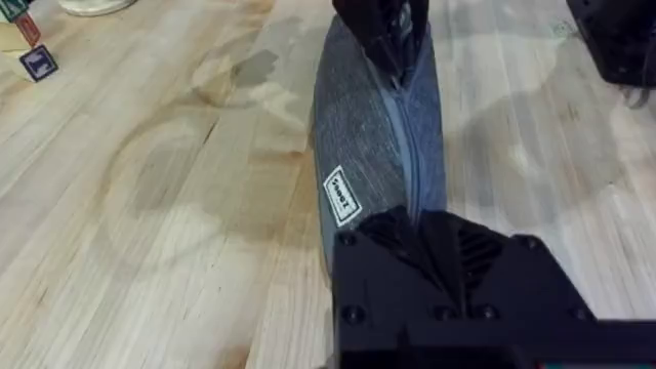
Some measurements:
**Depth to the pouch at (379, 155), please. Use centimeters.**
Approximately 21.4 centimeters.

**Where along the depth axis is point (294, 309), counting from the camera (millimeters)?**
It's about 243 millimeters away.

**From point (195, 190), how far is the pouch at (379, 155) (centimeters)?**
Close to 16.4 centimeters.

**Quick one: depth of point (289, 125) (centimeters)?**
Somewhere near 34.9 centimeters.

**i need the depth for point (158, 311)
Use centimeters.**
24.2 centimeters, roughly.

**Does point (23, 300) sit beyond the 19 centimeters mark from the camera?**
Yes.

